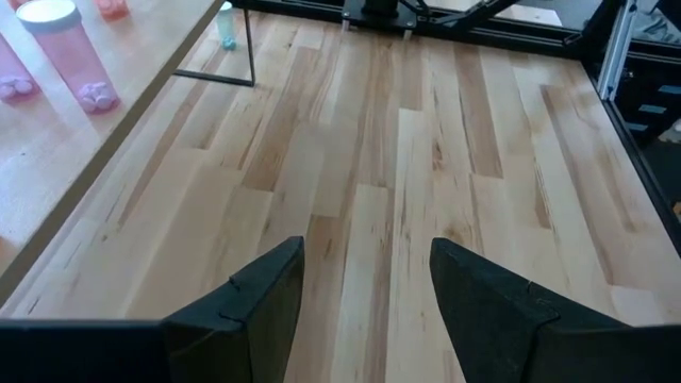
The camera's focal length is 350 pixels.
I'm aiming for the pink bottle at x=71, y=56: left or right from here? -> The pink bottle at x=71, y=56 lies to the gripper's left.
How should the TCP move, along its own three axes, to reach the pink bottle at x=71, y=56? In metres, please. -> The TCP reaches the pink bottle at x=71, y=56 after a tool-frame translation of 0.167 m left, 0.063 m up and 0.115 m forward.
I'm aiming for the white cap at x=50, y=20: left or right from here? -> The white cap at x=50, y=20 lies to the gripper's left.
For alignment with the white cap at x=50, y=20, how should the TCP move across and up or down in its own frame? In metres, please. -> To center the white cap at x=50, y=20 on the tool axis, the gripper moves 0.162 m left and 0.080 m up.
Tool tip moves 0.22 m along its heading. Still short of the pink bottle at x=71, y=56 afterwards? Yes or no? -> no
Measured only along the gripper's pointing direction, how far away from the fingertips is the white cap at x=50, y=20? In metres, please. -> Projected onto the approach axis, the distance from the fingertips to the white cap at x=50, y=20 comes to 0.100 m.
